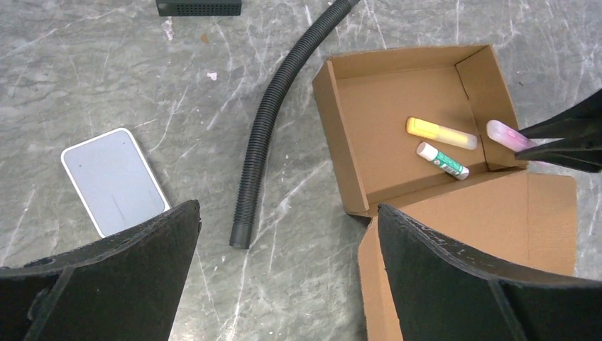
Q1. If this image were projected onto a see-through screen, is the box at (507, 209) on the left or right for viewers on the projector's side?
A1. Right

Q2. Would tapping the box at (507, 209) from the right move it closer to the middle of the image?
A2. Yes

